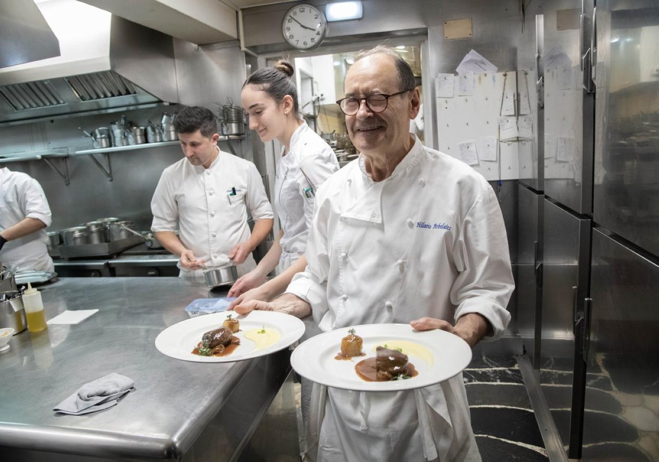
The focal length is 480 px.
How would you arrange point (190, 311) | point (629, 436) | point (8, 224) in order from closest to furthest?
point (629, 436), point (190, 311), point (8, 224)

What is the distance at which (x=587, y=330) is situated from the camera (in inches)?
77.9

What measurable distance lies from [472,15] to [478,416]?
293 centimetres

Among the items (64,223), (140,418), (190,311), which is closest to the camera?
(140,418)

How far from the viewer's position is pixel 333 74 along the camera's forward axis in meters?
6.75

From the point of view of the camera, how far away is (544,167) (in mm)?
2887

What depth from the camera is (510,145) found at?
3.77m

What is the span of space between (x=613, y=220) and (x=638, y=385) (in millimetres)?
553

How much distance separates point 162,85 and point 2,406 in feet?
11.1

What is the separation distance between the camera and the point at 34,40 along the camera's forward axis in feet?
8.07

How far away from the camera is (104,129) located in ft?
15.0

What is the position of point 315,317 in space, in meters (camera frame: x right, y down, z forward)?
(-0.05, 0.31, 1.71)

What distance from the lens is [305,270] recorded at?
71.6 inches

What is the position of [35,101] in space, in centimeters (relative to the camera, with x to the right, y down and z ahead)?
(-272, -119, 443)

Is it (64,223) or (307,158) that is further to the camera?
(64,223)

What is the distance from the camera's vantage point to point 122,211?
493cm

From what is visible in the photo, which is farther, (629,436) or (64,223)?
(64,223)

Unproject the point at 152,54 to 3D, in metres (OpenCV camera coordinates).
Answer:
(-1.51, -1.50, 4.08)

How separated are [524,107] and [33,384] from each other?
343cm

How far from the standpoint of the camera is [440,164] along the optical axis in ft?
4.83

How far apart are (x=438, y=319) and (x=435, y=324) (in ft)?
0.34

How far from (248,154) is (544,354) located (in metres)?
2.86

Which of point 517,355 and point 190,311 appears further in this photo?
point 517,355
